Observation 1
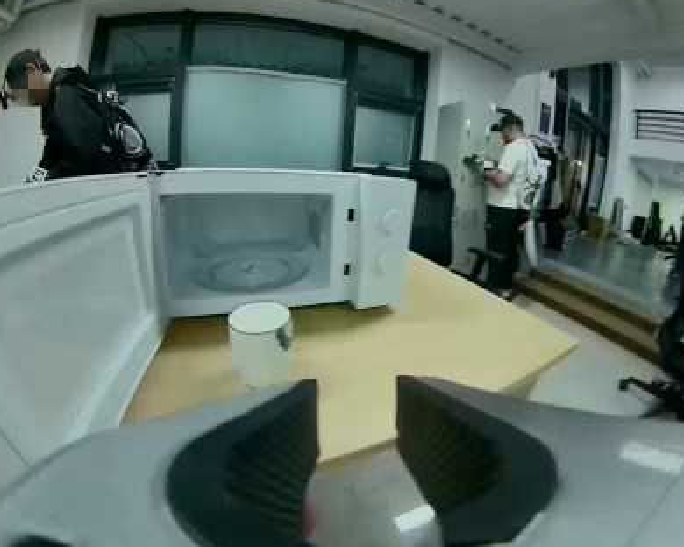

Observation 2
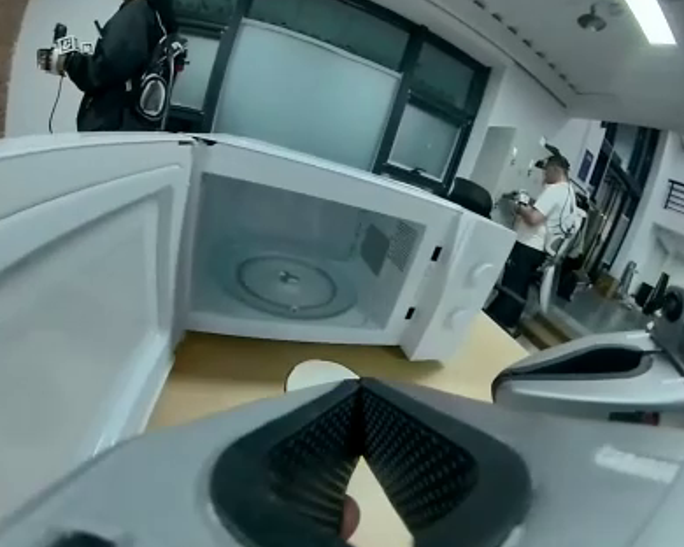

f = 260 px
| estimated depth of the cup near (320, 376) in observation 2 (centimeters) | 24 |
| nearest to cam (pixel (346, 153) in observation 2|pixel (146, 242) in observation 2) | pixel (146, 242) in observation 2 |
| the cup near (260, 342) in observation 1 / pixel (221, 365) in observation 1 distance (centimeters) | 10 |
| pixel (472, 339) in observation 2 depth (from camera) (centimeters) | 54 |
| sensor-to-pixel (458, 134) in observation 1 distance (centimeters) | 227 |
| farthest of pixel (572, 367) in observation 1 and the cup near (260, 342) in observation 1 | pixel (572, 367) in observation 1 |
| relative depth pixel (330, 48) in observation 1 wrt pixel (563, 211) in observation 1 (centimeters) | -105 |
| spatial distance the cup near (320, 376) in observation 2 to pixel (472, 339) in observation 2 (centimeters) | 44 |
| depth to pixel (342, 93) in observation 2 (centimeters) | 213 |
